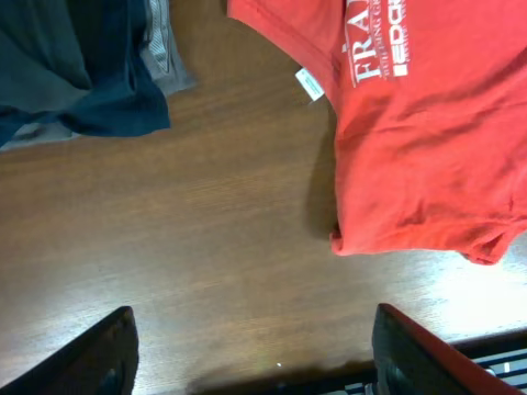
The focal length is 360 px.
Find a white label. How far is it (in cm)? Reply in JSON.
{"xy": [309, 83], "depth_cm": 36.4}
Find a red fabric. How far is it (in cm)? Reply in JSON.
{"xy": [472, 135], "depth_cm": 37.6}
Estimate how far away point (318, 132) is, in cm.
37.4
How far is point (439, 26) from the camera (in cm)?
35.3
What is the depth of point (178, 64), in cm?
34.8
